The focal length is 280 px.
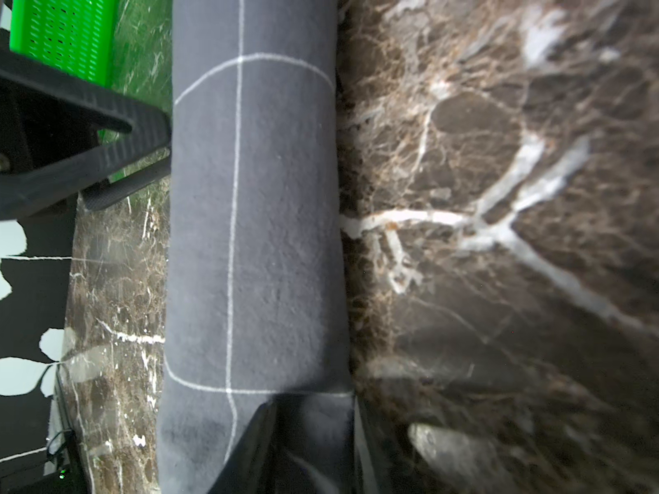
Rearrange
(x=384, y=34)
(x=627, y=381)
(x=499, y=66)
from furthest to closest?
(x=384, y=34) > (x=499, y=66) > (x=627, y=381)

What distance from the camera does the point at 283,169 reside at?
8.9 centimetres

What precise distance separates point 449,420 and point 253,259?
73 mm

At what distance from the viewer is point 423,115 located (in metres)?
0.095

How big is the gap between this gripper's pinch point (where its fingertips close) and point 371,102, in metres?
0.107

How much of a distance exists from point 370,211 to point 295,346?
0.170 ft

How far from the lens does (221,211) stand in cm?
8.9

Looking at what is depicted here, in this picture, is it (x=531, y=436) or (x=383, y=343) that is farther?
(x=383, y=343)

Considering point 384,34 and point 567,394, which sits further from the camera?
point 384,34

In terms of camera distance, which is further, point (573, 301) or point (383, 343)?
point (383, 343)

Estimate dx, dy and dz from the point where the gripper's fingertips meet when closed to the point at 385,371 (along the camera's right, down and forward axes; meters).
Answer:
(0.024, -0.013, 0.001)

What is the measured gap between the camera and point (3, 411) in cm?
48.6

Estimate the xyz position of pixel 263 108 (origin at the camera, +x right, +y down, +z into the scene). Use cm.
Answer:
(-2.2, -4.1, 8.9)

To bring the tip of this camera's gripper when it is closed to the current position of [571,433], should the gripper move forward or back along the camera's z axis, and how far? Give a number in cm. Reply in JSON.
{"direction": "back", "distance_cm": 2.8}

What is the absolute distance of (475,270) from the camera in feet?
0.266

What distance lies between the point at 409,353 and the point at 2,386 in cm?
78.1

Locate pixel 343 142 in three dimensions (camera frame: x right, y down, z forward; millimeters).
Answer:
(5, -40, 115)

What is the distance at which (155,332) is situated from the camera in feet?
0.767

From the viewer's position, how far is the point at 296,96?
0.092 metres

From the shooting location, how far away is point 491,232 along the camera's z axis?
7.9 cm

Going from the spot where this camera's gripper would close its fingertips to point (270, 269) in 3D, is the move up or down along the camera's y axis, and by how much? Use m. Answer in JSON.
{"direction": "up", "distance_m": 0.046}

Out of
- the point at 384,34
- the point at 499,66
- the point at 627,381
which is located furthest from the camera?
the point at 384,34

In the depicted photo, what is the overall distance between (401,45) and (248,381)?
119 millimetres

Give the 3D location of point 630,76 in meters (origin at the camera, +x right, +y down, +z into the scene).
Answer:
(0.066, -0.035, 0.065)

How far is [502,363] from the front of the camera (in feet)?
0.246

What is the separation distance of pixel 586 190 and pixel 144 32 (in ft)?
1.346
